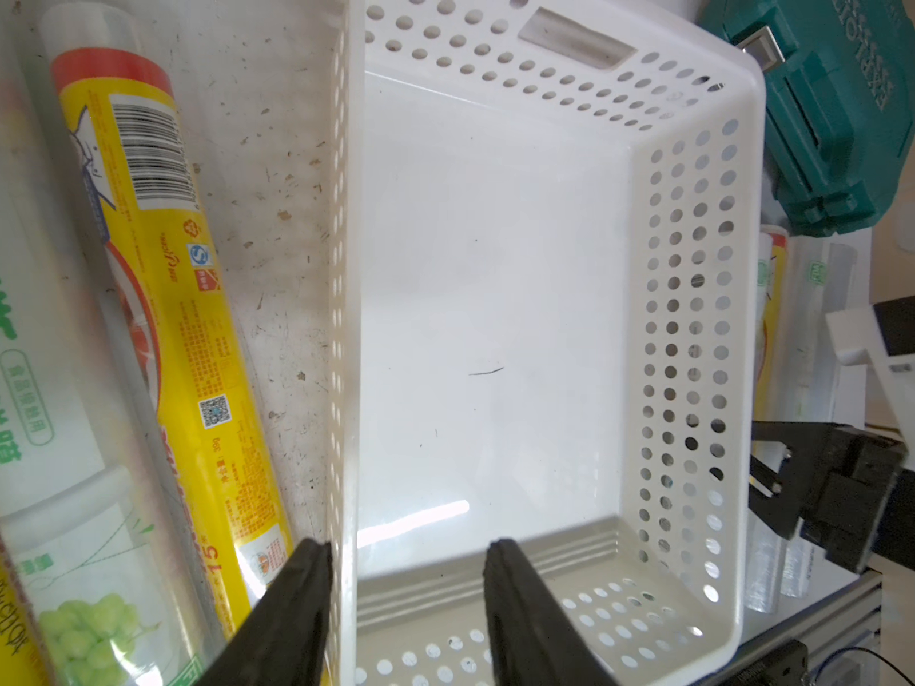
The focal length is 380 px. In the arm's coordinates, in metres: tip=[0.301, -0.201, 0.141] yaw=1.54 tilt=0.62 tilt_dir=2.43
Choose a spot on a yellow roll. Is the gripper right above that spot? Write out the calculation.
Yellow roll: at (172, 296)
Where the gripper would land: (313, 438)
Gap right in the picture ≈ -0.062 m
Gap up in the picture ≈ 0.067 m
Picture right, in the arm's axes = (cos(yaw), sin(yaw)) = (cos(1.54), sin(1.54)) = (0.031, 1.000)
Picture up, in the arm's axes = (-sin(yaw), cos(yaw)) = (-1.000, 0.031)
Move = gap right * picture right + gap up * picture up = -0.062 * (0.031, 1.000) + 0.067 * (-1.000, 0.031) = (-0.069, -0.060) m
New position = tip + move = (0.301, -0.201) + (-0.069, -0.060) = (0.232, -0.261) m
Length of the move = sqrt((-0.069)^2 + (-0.060)^2) = 0.091 m
Lined up (within 0.02 m)? 0.091 >= 0.02, so no
